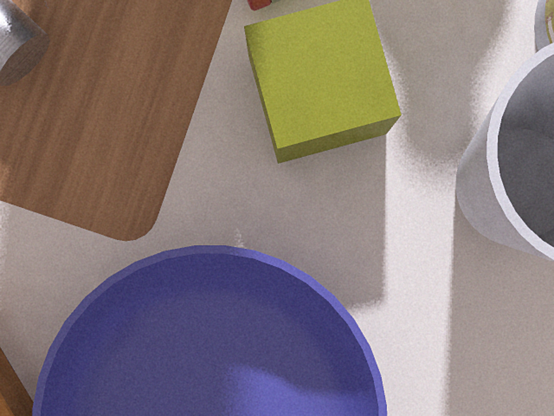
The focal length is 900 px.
Prompt: The block at pixel [322, 78] — depth?
(A) 63 cm
(B) 127 cm
(C) 32 cm
Response: C

Prompt: What's the z-distance of the spot at [199, 319] from the camera?
(A) 63 cm
(B) 113 cm
(C) 35 cm
Response: C

Prompt: How far away from the viewer does the spot at [235, 176] sit?
(A) 10 cm
(B) 5 cm
(C) 36 cm
(D) 19 cm
Response: C

